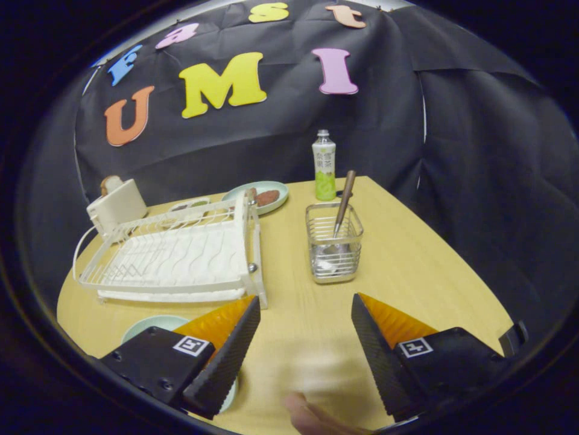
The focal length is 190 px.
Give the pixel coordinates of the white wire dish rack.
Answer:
(178,257)

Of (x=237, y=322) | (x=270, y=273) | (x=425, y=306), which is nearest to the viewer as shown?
(x=237, y=322)

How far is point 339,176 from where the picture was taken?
2.567 feet

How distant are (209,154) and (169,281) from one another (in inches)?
23.08

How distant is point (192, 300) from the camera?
0.748 feet

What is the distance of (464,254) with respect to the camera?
534 mm

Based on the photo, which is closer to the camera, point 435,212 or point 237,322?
point 237,322

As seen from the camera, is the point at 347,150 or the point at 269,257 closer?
the point at 269,257

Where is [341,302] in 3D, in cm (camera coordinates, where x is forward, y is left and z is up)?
(23.3, -6.7, -13.3)

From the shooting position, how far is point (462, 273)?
0.209 meters

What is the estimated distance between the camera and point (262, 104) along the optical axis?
0.608 metres

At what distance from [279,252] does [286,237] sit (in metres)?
0.050

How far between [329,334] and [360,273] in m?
0.122

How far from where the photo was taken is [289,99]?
606mm

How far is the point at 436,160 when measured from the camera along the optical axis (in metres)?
0.634

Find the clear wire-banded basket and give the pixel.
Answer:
(333,251)

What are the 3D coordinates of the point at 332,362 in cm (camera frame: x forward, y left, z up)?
(15.3, -4.1, -18.5)

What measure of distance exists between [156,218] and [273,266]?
0.314m

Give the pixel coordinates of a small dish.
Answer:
[188, 204]

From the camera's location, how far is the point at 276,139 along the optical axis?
685 mm

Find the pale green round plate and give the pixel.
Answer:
(158, 321)

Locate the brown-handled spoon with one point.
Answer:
(344, 202)
